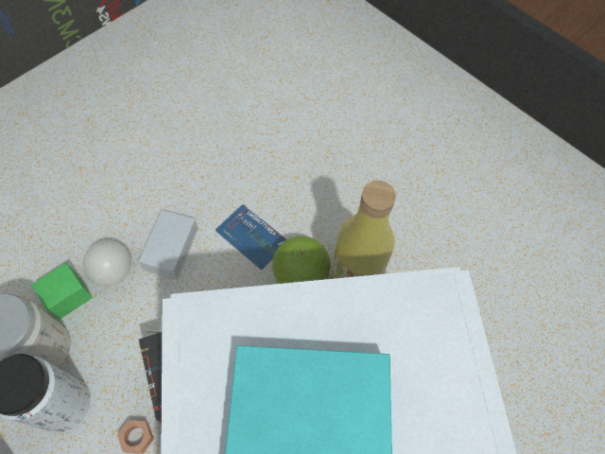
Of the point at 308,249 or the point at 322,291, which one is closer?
the point at 322,291

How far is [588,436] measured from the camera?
617mm

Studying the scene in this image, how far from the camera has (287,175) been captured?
0.765 metres

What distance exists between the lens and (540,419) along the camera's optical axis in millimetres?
624

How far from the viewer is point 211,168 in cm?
76.8

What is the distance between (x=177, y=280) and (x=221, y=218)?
4.00 inches

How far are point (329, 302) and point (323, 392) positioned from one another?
7.7 cm

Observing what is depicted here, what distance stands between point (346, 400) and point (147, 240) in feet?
1.341

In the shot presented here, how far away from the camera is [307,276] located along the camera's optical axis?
636 mm

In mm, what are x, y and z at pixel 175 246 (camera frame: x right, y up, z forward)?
(-159, -24, 682)

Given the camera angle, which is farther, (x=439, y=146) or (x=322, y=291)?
(x=439, y=146)

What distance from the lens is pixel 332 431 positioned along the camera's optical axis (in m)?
0.347

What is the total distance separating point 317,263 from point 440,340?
0.255m

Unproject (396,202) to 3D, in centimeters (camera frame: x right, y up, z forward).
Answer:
(12.9, 3.3, 74.8)

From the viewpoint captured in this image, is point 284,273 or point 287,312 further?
point 284,273

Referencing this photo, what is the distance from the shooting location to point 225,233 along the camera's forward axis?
2.369 ft

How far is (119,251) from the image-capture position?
0.657 meters
